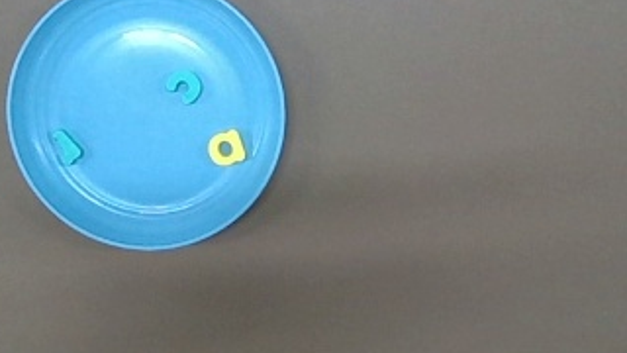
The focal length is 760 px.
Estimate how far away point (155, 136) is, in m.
0.563
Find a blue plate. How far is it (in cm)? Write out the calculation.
Location: (147, 89)
Opposite edges: (8, 111), (285, 111)
Size in pixels = 285 − 8 = 277 px
Physical size ≈ 19.9 cm
Distance from the camera = focal length × physical size / size in pixels = 760 × 19.9 / 277 = 54.6 cm
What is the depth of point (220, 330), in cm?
58.7
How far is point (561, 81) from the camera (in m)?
0.566
